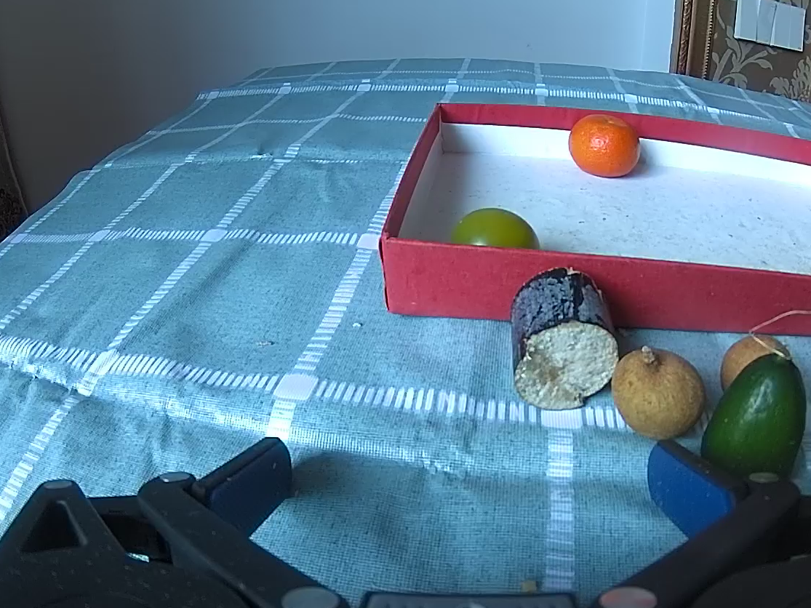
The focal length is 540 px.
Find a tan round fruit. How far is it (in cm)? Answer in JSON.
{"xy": [657, 390], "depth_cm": 15.2}
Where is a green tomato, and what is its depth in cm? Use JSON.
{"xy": [487, 226], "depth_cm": 20.5}
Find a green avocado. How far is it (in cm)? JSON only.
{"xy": [754, 433], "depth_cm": 13.7}
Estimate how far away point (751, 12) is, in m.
0.763
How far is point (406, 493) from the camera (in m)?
0.148
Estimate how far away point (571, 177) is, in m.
0.318
